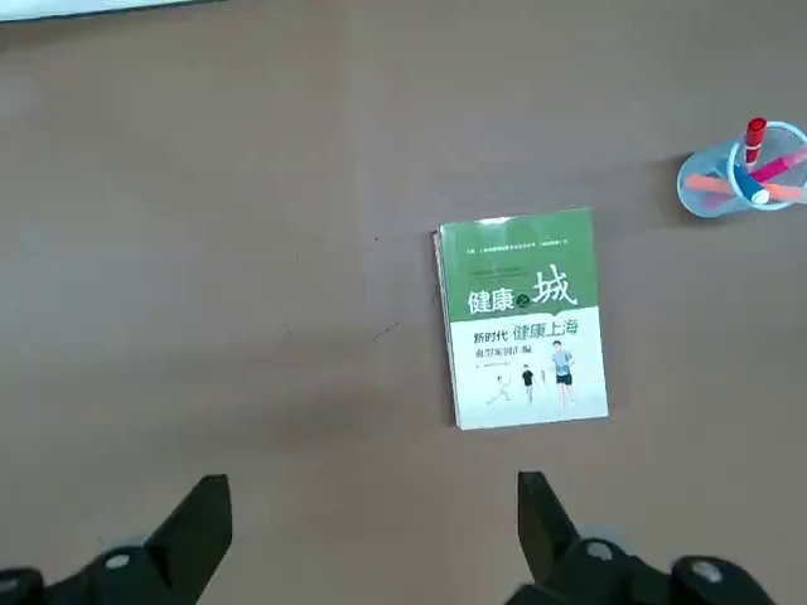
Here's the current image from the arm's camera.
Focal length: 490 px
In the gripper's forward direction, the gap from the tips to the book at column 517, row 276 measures 40.8 cm.
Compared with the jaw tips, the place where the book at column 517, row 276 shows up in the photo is higher.
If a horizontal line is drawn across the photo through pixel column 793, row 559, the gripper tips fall above it.
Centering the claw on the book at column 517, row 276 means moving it 13.5 cm to the right and 4.0 cm up.
